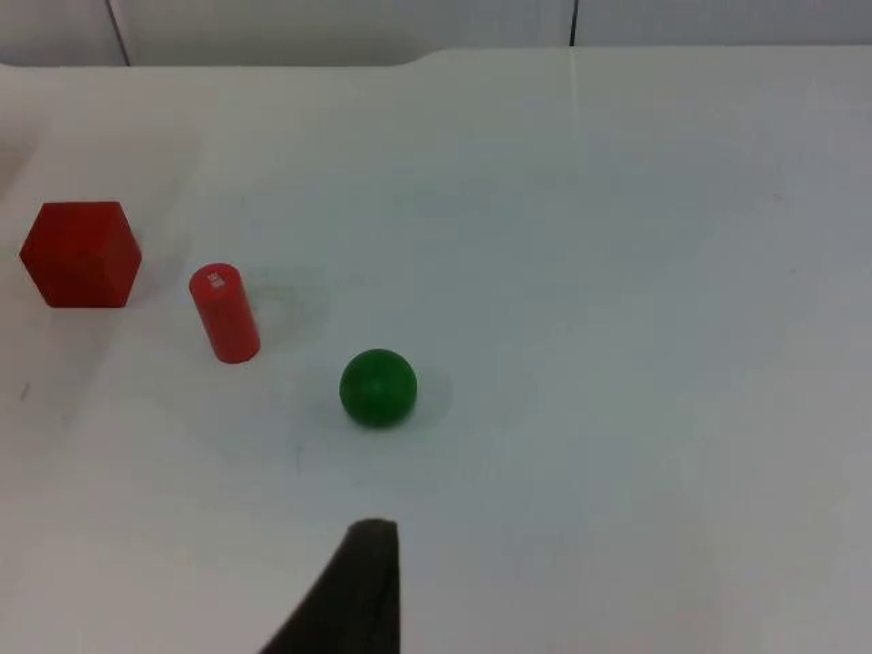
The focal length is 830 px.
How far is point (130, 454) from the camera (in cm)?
46.7
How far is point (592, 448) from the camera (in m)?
0.461
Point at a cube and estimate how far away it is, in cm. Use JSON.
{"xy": [82, 254], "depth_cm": 50.6}
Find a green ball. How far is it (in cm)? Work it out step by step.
Position in the image: (378, 388)
Endpoints: (378, 349), (378, 428)
Span in pixels = 428 − 349 = 79 px
Actual span ≈ 4.4 cm
Distance = focal length × actual span / span in pixels = 830 × 4.4 / 79 = 46.2 cm
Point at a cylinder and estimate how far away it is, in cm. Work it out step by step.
Position in the image: (225, 311)
Endpoints: (201, 321), (249, 305)
Span in pixels = √((249 − 201)² + (321 − 305)²) = 51 px
Actual span ≈ 2.8 cm
Distance = focal length × actual span / span in pixels = 830 × 2.8 / 51 = 45.6 cm
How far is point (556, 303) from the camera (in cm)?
53.5
